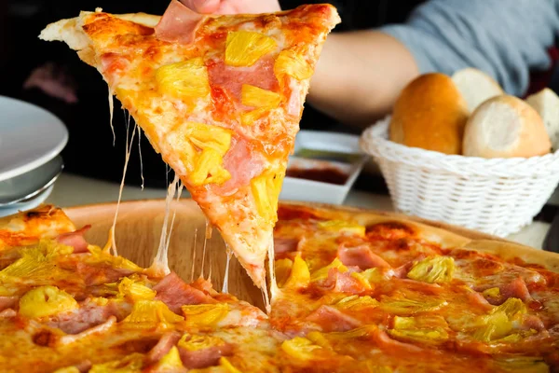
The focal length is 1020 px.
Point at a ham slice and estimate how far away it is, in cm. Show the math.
Pixel: (84, 317)
Opposite edges: (49, 325), (119, 310)
Apparent size = √((119 - 49)² + (325 - 310)²) = 72 px
Real size ≈ 4.5 cm
Distance = focal length × real size / apparent size = 1020 × 4.5 / 72 = 63.8 cm
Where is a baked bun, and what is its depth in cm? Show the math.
Pixel: (505, 130)
Opposite edges: (466, 129), (546, 131)
Apparent size = √((546 - 466)² + (131 - 129)²) = 80 px
Real size ≈ 6.6 cm
Distance = focal length × real size / apparent size = 1020 × 6.6 / 80 = 84.2 cm
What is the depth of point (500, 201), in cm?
83.3
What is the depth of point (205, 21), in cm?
68.5
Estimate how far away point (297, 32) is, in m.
0.672
